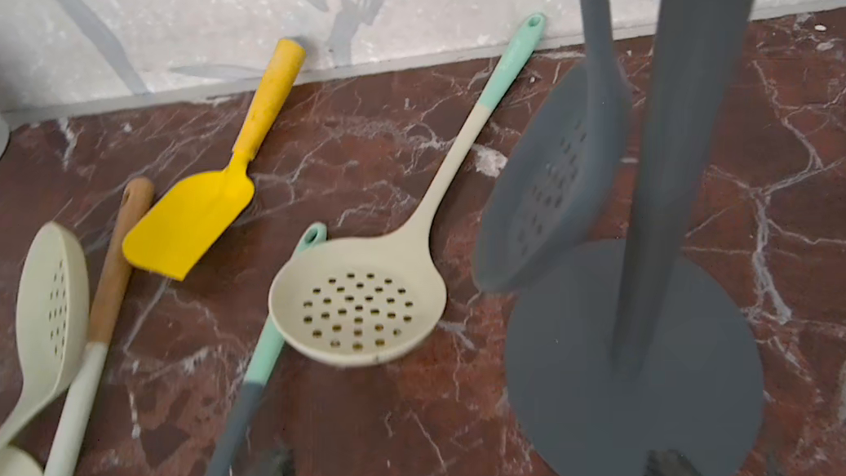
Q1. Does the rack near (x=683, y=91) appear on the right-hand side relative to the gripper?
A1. Yes.

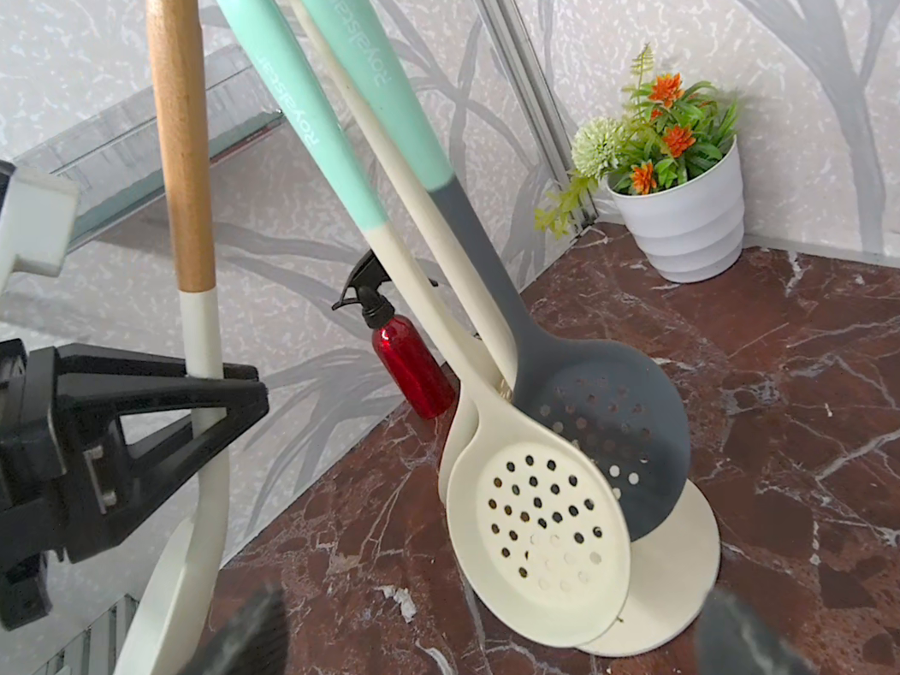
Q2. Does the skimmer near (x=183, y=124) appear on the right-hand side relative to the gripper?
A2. No.

